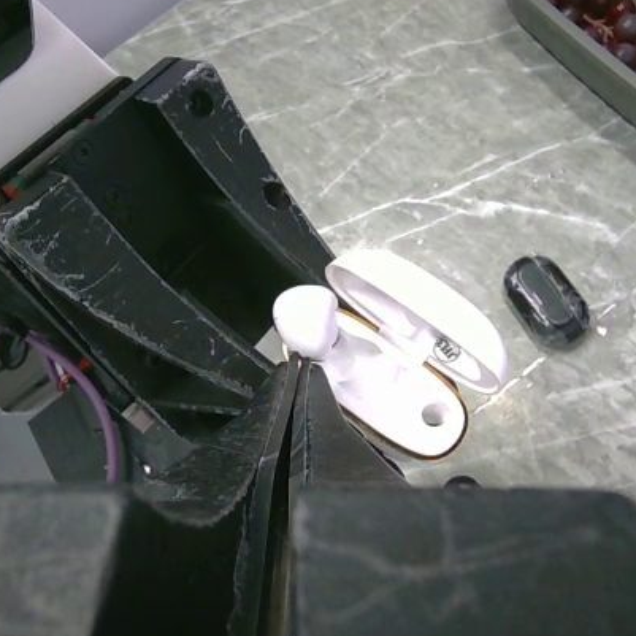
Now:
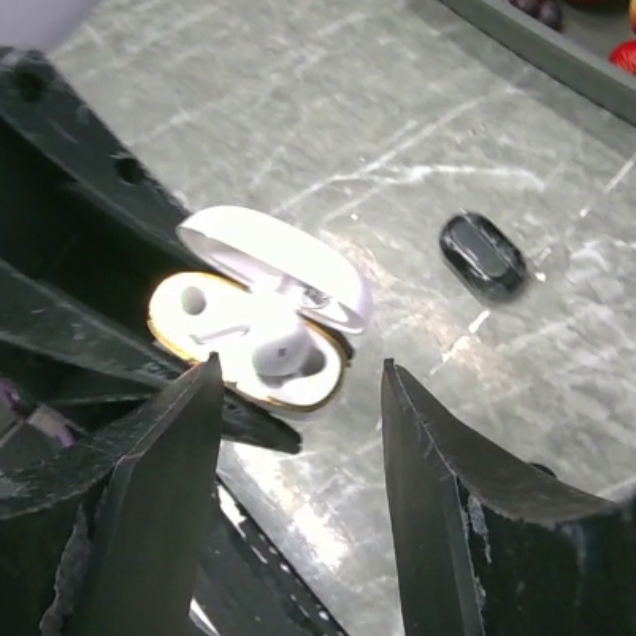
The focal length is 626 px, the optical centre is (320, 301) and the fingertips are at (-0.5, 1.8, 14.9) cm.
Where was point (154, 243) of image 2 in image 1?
[288, 268]
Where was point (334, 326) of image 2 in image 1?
[463, 382]
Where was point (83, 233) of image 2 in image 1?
[208, 243]
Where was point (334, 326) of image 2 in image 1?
[463, 382]
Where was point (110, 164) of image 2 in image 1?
[259, 186]
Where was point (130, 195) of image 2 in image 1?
[274, 219]
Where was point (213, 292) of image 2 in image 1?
[347, 329]
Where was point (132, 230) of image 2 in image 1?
[269, 253]
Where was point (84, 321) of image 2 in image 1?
[220, 337]
